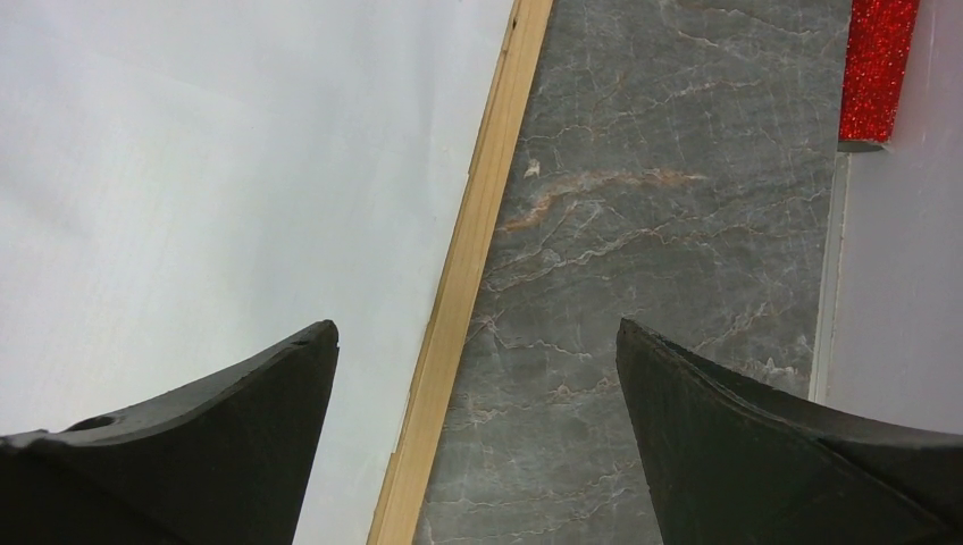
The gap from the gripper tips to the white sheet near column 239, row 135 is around 16.5 centimeters.
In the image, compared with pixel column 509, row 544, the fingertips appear higher.
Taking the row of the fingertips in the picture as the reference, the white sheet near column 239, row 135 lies above it.
